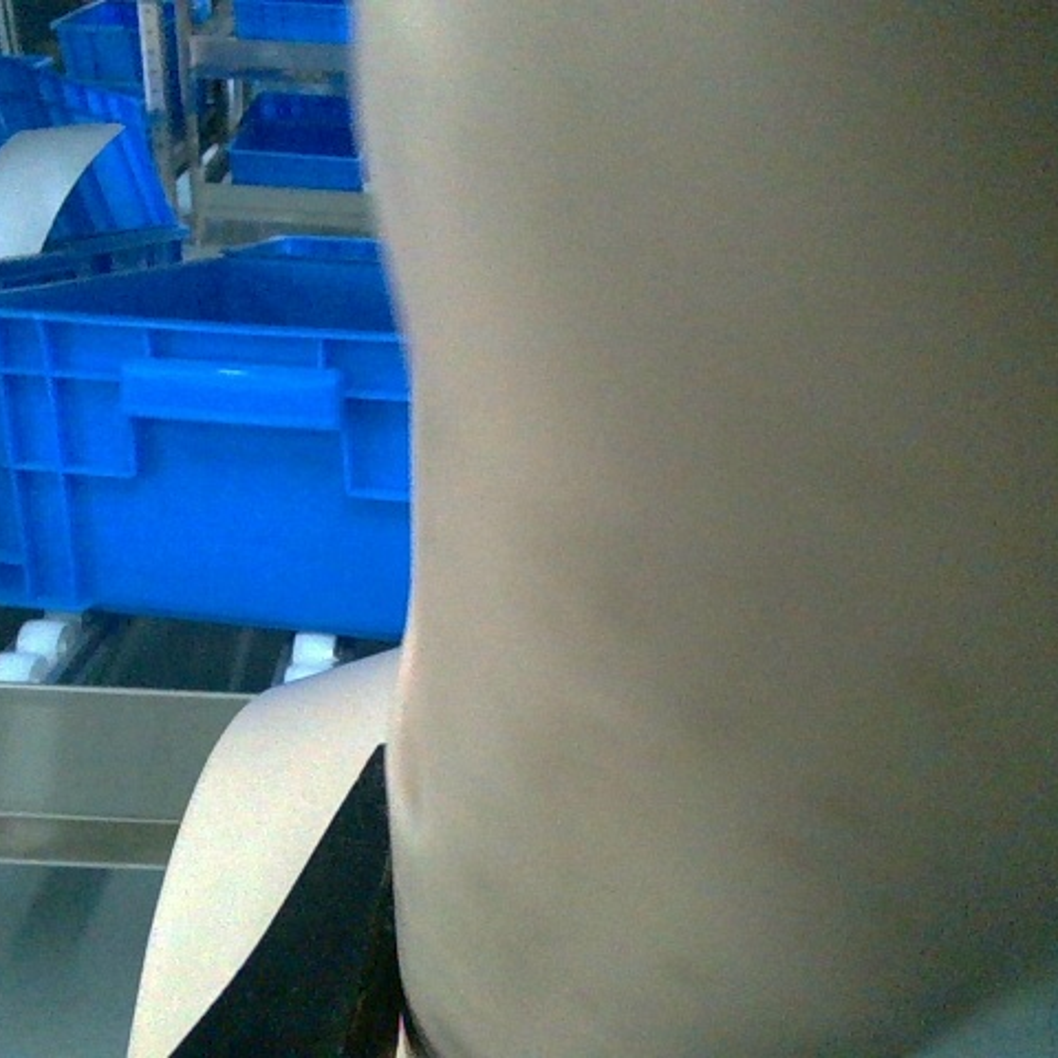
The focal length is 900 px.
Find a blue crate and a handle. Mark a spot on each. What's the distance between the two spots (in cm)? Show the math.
Blue crate: at (192, 428), depth ~ 42.0 cm
Handle: at (173, 391), depth ~ 40.3 cm
Difference across the image ~ 1.5 cm
Depth difference = 42.0 - 40.3 = 1.7 cm
Total distance = sqrt(difference across the image**2 + depth difference**2) = sqrt(1.5**2 + 1.7**2) = 2.3 cm
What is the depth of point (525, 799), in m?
0.062
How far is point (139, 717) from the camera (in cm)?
38.2
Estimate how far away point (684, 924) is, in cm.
5.8
